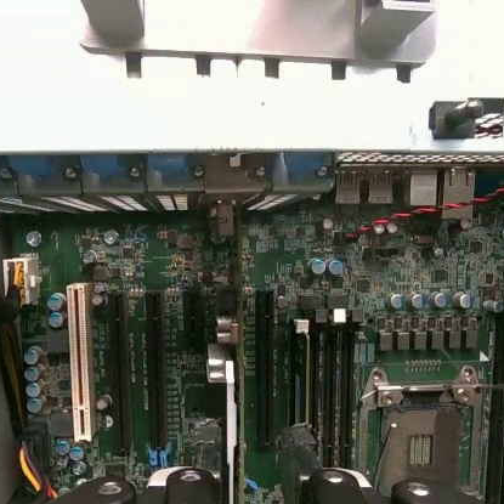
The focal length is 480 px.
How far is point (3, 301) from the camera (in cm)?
20.0
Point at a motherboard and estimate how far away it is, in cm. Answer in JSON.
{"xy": [354, 309], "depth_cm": 25.7}
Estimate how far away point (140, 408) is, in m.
0.27
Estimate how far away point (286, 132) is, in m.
0.12
